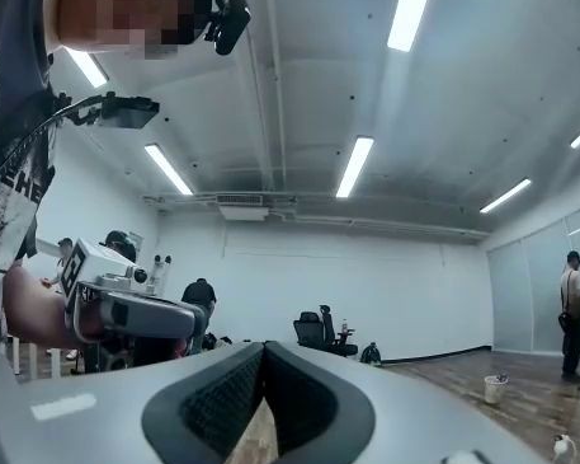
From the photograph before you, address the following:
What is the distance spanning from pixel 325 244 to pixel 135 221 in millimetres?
4306

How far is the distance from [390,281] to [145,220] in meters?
5.788

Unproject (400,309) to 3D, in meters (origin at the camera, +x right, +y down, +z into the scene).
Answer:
(2.425, 1.622, 3.718)

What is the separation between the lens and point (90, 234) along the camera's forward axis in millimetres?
2302

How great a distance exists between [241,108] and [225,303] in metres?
3.578

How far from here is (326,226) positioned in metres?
4.425

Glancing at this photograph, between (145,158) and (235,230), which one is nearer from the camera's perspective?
(145,158)

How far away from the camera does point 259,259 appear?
4.114 m

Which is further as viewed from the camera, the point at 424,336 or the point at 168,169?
the point at 424,336

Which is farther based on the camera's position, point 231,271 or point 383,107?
point 231,271

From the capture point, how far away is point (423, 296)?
12.502 ft

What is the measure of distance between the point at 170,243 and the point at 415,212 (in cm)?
610.3

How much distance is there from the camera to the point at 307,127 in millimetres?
2881

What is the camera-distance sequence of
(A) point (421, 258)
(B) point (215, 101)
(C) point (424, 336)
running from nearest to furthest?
(B) point (215, 101), (C) point (424, 336), (A) point (421, 258)

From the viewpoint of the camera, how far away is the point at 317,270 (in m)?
4.046

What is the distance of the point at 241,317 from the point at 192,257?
1.830 m

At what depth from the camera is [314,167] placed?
3.700 m

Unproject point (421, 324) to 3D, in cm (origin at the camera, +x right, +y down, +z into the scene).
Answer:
(296.6, 196.7, 357.9)

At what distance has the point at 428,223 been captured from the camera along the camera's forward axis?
4257 millimetres

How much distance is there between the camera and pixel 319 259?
4.132 m

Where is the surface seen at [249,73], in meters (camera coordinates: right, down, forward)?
(-0.425, -1.882, 1.892)

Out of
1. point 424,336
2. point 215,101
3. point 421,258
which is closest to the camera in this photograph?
point 215,101

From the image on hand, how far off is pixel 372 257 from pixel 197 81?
446.1cm
